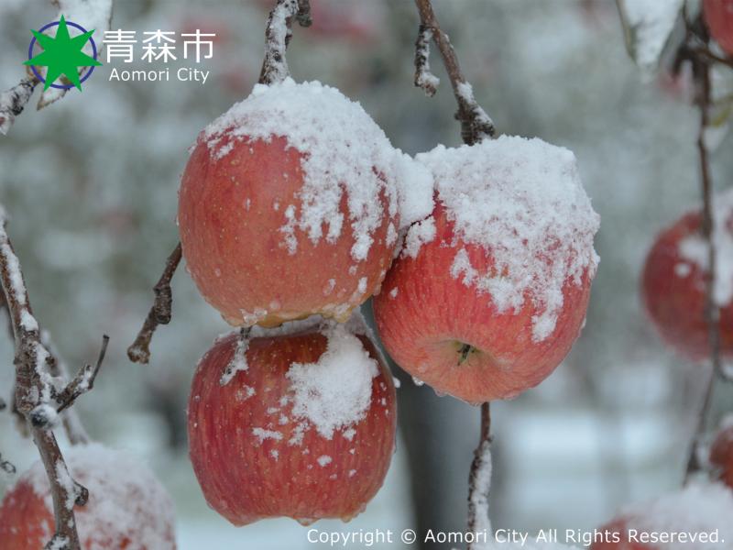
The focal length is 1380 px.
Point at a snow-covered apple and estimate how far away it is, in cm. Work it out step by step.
Pixel: (491, 270)
Opposite edges: (447, 391), (539, 140)
Apparent span = √((539 − 447)² + (391 − 140)²) = 267 px
Physical span ≈ 10.0 cm
Distance = focal length × physical span ÷ apparent span = 1380 × 10.0 ÷ 267 = 51.7 cm
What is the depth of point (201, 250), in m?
0.50
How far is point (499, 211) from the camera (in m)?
0.51
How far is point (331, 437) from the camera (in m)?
0.52
